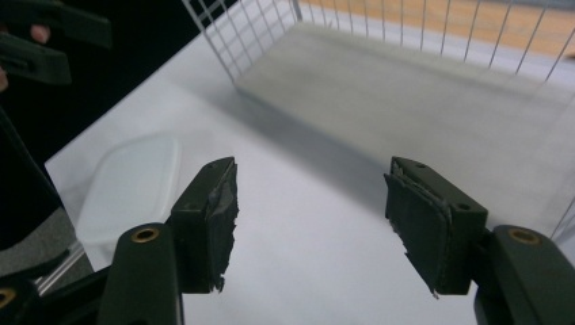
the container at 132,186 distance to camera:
12.0 inches
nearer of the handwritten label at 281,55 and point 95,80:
handwritten label not visible
